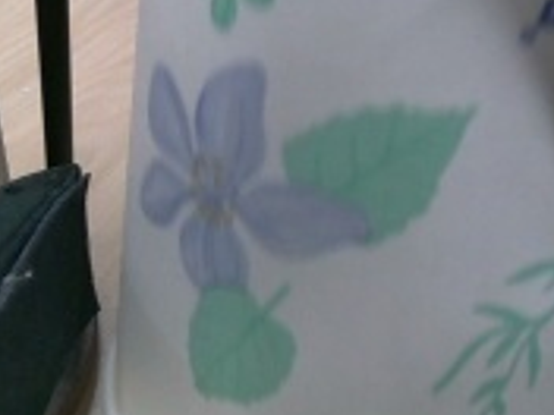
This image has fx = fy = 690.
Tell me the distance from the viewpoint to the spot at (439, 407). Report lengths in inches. 2.8 in.
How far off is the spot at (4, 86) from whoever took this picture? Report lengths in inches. 11.3 in.
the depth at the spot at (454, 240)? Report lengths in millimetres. 62 mm.
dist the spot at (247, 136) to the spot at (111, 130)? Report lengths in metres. 0.225 m.
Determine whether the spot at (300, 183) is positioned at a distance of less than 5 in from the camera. Yes.
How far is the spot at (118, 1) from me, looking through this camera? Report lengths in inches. 14.0 in.
